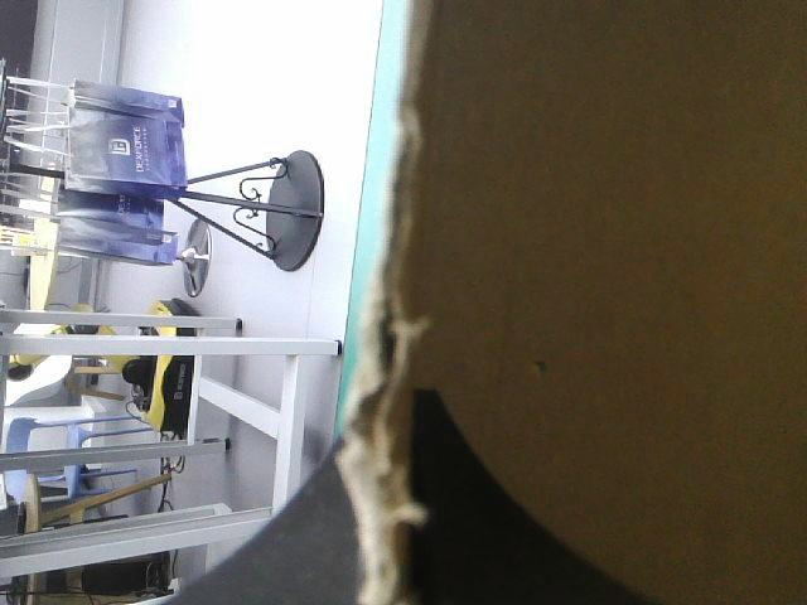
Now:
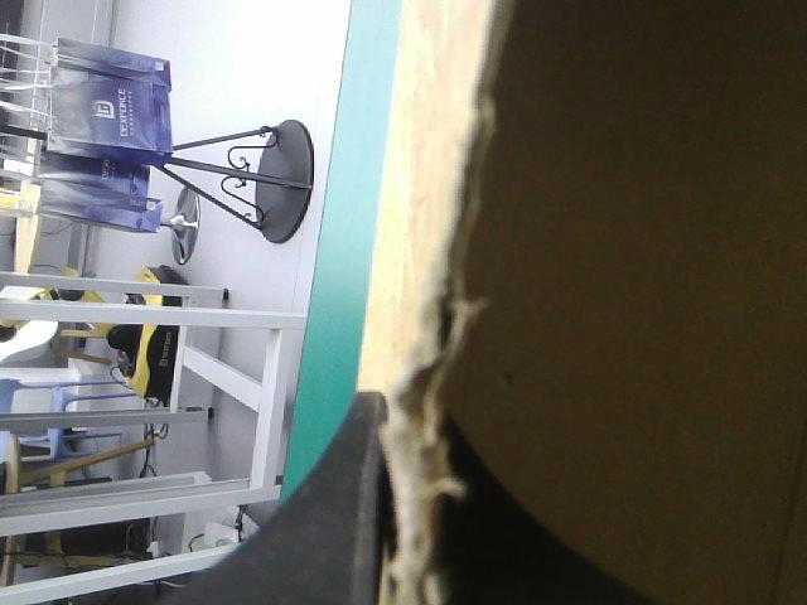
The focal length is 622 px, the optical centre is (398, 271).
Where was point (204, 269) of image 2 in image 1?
[216, 300]
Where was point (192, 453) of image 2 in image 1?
[210, 485]
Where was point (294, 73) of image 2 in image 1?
[301, 106]
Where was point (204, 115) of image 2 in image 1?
[213, 150]
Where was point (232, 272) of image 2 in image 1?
[244, 302]
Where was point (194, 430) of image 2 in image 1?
[212, 462]
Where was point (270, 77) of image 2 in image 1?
[278, 110]
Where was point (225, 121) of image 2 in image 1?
[234, 155]
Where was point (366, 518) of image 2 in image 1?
on the gripper
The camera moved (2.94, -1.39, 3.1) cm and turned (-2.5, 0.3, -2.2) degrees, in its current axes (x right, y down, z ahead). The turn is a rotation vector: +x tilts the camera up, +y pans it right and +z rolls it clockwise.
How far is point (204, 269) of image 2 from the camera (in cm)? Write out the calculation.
In image 1: (216, 300)
Lens distortion: small
With the camera's turn undone = (216, 300) rotated by (2.5, -0.3, 2.2) degrees = (212, 266)
Parallax in x = 212 - 204 = 8 px, too small to triangulate
Depth ≈ 268.8 cm
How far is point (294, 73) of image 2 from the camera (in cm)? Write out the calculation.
In image 1: (301, 106)
Lens distortion: small
With the camera's turn undone = (301, 106) rotated by (2.5, -0.3, 2.2) degrees = (303, 73)
Parallax in x = 303 - 294 = 9 px, too small to triangulate
Depth ≈ 219.8 cm
